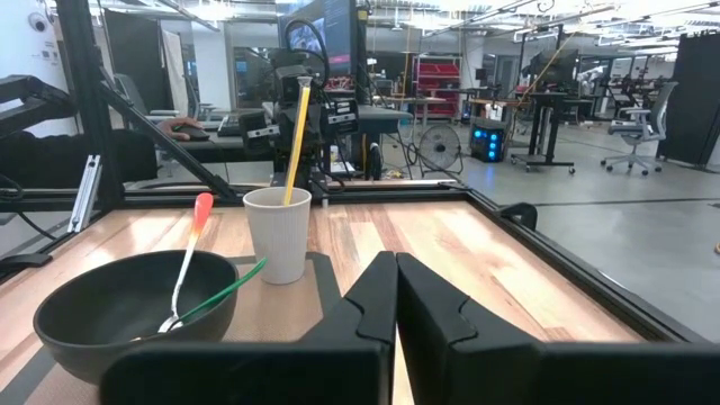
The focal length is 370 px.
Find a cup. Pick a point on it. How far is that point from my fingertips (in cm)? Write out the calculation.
Where the fingertips would meet: at (396, 265), depth ≈ 10.9 cm
Cup: at (278, 221), depth ≈ 41.8 cm
Ahead = object depth - fingertip depth = 41.8 - 10.9 = 30.9 cm
Right of the fingertips ≈ -10.5 cm
Down from the fingertips ≈ 0.1 cm
Total distance = √(ahead² + right² + down²) = √(30.9² + (-10.5)² + 0.1²) = 32.6 cm
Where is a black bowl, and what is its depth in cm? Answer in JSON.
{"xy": [108, 308], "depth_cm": 32.9}
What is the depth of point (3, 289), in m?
0.430
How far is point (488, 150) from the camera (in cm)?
475.6
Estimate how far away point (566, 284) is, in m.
0.462
